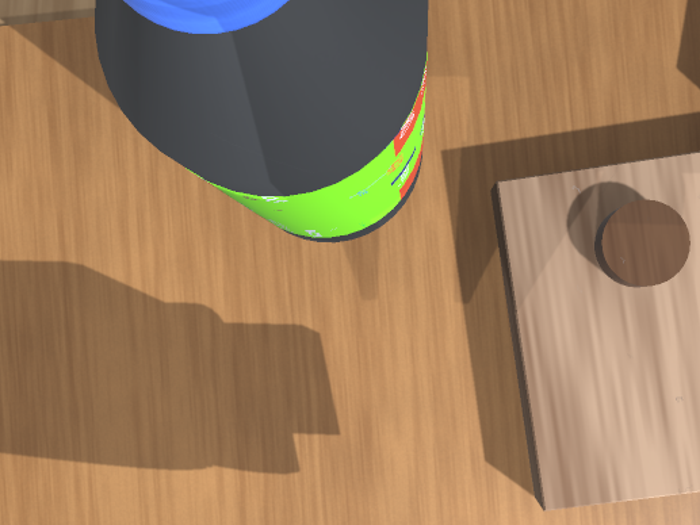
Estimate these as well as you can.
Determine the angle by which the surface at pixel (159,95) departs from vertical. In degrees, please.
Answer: 28
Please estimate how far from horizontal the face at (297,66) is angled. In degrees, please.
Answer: 61
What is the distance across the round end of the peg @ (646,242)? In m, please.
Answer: 0.023
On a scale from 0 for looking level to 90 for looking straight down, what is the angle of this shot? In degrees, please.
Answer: 83
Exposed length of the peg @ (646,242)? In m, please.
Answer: 0.008
